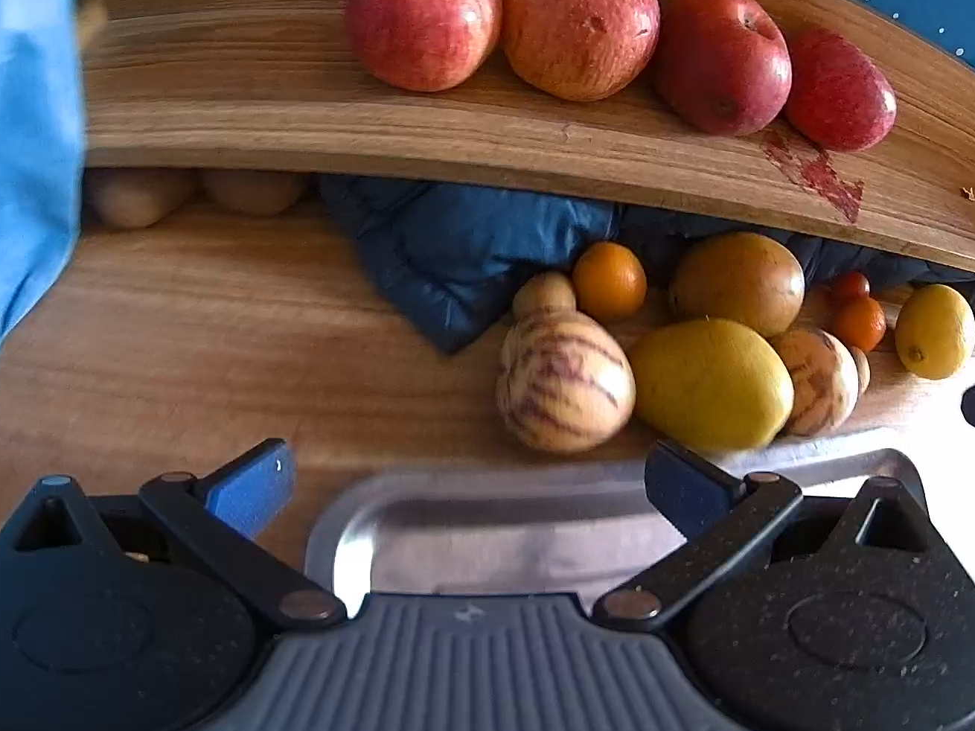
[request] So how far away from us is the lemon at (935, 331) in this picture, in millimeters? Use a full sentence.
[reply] The range from the camera to the lemon at (935, 331) is 228 mm.
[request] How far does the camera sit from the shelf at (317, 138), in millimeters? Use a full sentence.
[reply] The camera sees the shelf at (317, 138) at a depth of 200 mm.
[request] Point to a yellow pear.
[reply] (711, 383)
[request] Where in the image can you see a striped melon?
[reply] (563, 383)
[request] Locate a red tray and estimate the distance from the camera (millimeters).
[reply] No red tray in view, so I can't say.
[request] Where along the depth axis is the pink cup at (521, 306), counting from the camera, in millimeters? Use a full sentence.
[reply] I can't answer that: there isn't a pink cup in the photo.
